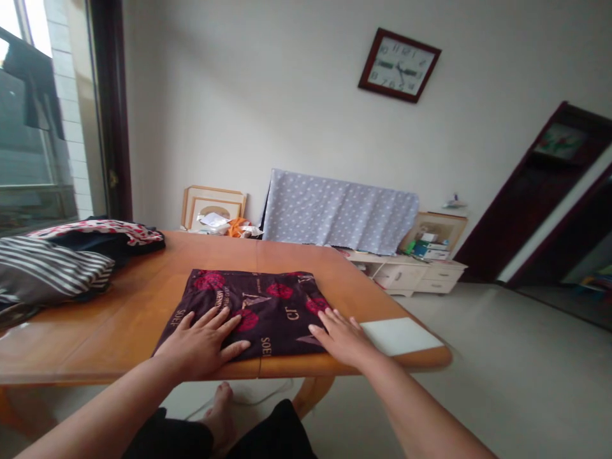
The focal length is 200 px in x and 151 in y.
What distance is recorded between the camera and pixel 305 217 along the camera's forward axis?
1.663m

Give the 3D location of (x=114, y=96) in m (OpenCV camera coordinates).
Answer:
(-1.033, -0.950, 1.027)

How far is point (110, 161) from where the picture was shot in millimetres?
1144

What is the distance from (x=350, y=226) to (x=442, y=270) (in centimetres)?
117.7

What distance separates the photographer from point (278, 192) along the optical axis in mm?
1472

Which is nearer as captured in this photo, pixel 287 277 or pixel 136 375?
pixel 136 375

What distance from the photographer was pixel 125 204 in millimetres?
1324

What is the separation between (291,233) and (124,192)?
1258 millimetres

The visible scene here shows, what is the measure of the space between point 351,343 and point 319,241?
142.0 centimetres

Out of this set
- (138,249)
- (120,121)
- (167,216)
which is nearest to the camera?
(138,249)

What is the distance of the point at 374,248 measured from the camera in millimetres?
1996

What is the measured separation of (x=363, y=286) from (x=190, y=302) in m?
0.546

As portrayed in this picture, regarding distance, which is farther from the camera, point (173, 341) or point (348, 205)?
point (348, 205)

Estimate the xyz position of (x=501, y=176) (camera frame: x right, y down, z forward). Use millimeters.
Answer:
(1933, -692, 2300)

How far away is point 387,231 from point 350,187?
2.187ft

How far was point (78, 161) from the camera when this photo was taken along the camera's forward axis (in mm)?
1150

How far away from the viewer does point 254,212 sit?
5.760 ft

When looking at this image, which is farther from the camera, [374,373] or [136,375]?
[374,373]

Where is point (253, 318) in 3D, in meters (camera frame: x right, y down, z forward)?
(-0.118, 0.263, 0.435)

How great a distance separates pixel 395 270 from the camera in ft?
6.552

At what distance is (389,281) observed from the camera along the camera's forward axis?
2.032 m

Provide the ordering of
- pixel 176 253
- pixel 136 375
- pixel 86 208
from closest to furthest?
pixel 136 375 < pixel 176 253 < pixel 86 208

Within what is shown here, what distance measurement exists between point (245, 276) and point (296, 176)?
1.168 metres
